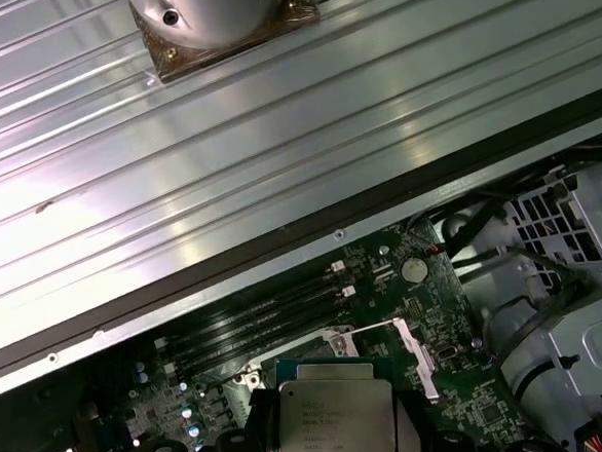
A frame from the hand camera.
Given the spot at column 562, row 14 and the spot at column 563, row 107, return the one closer to the camera.

the spot at column 563, row 107

Camera distance of the spot at column 316, row 170? Roughly is fine.

around 14 inches

Where along the depth axis is the spot at column 273, row 327, counting from the camera? Roughly is fine.

around 13 inches

how far apart the spot at column 562, row 14 and the spot at column 273, row 327
Roughly is fine.

around 15 inches

How far off is the spot at column 26, row 334 from whoever took this picture? Roughly is fine.

around 14 inches

